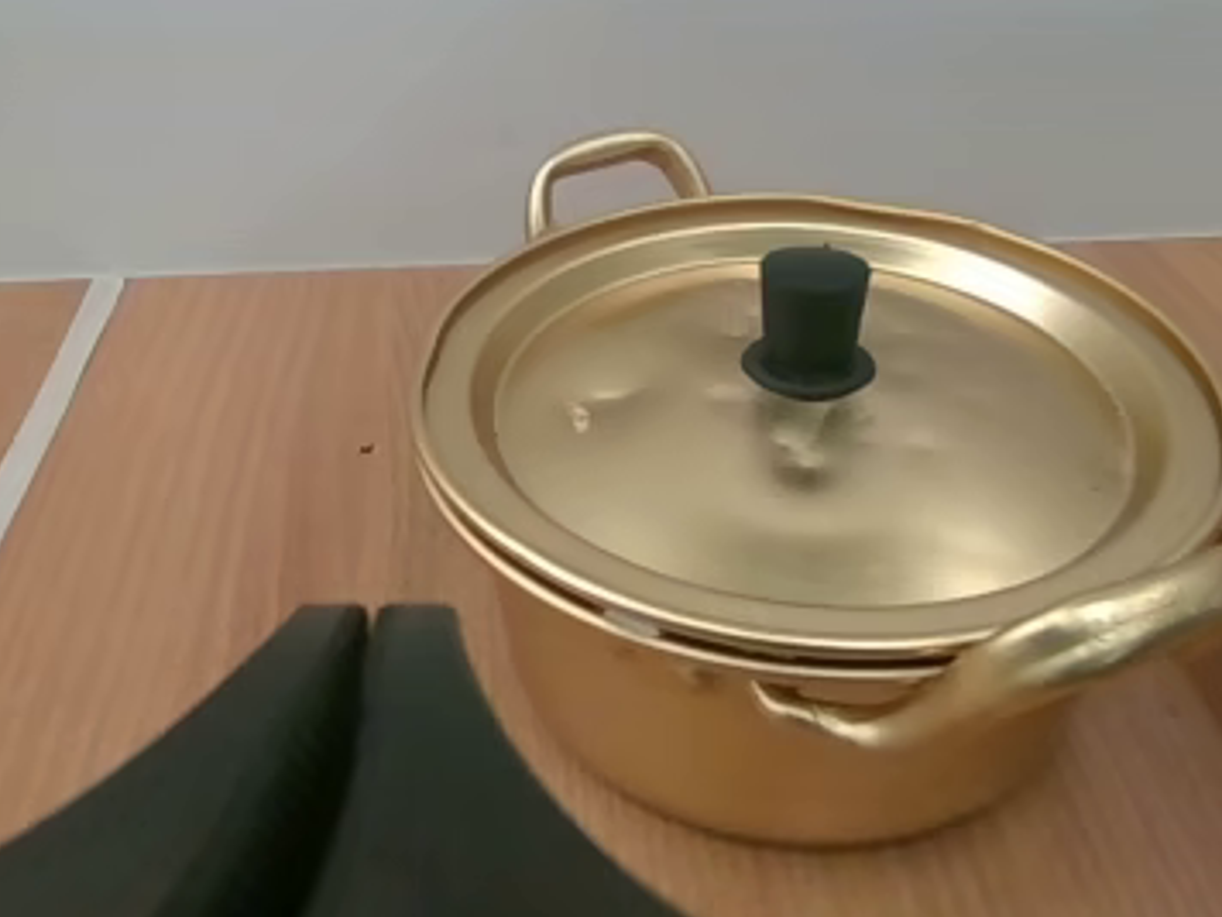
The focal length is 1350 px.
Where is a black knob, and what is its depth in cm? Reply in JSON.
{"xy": [804, 327], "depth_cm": 27.4}
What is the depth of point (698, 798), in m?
0.27
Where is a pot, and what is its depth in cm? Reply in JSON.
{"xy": [770, 726], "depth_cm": 23.6}
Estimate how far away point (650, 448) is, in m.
0.27
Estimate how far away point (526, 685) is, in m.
0.30
